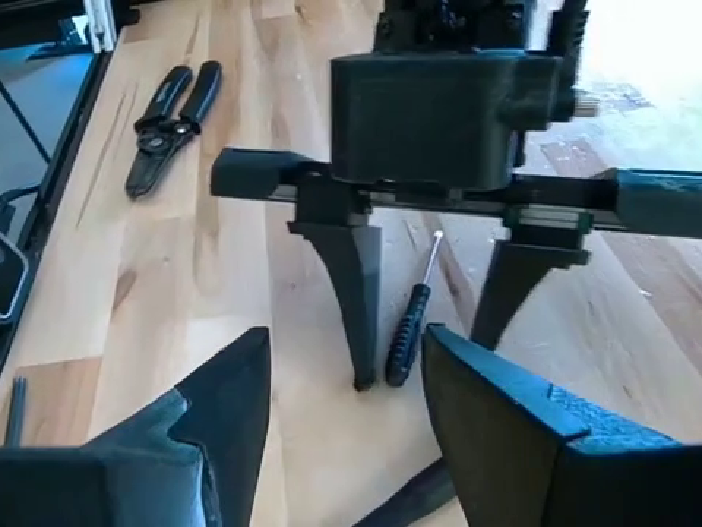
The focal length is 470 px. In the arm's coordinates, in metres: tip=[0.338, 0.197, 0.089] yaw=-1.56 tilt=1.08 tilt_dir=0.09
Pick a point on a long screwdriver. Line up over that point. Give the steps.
Long screwdriver: pixel (401, 357)
Going straight down, the gripper lands at: (371, 479)
Gap right in the image ≈ 0.019 m
Gap up in the image ≈ 0.050 m
Image right, in the arm's axes = (cos(yaw), sin(yaw)) = (cos(-1.56), sin(-1.56)) = (0.011, -1.000)
Image up, in the arm's axes = (-sin(yaw), cos(yaw)) = (1.000, 0.011)
Move = gap right * image right + gap up * image up = 0.019 * (0.011, -1.000) + 0.050 * (1.000, 0.011) = (0.050, -0.018) m
Goal = tip + move = (0.338, 0.197) + (0.050, -0.018) = (0.388, 0.179) m
Distance to move = sqrt(0.050^2 + (-0.018)^2) = 0.053 m
Lined up before moving (within 0.02 m)? 0.053 >= 0.02, so no
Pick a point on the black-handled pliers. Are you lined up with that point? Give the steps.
Black-handled pliers: pixel (164, 132)
Going straight down, the gripper lands at: (371, 479)
Gap right in the image ≈ -0.129 m
Gap up in the image ≈ 0.244 m
Image right, in the arm's axes = (cos(yaw), sin(yaw)) = (cos(-1.56), sin(-1.56)) = (0.011, -1.000)
Image up, in the arm's axes = (-sin(yaw), cos(yaw)) = (1.000, 0.011)
Move = gap right * image right + gap up * image up = -0.129 * (0.011, -1.000) + 0.244 * (1.000, 0.011) = (0.243, 0.132) m
Goal = tip + move = (0.338, 0.197) + (0.243, 0.132) = (0.581, 0.329) m
Distance to move = sqrt(0.243^2 + 0.132^2) = 0.277 m
Lined up (within 0.02 m)? 0.277 >= 0.02, so no
